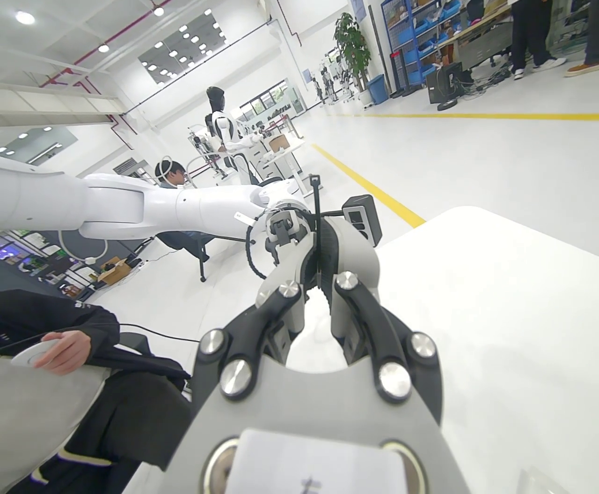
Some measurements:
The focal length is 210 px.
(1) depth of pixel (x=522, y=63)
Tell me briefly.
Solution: Looks like 2.59 m.
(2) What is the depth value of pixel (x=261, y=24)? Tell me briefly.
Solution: Estimated at 5.14 m.
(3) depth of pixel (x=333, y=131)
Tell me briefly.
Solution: That's 4.72 m.
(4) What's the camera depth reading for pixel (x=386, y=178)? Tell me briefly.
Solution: Estimated at 2.18 m.
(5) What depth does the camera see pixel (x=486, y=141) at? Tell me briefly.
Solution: I'd say 1.90 m.
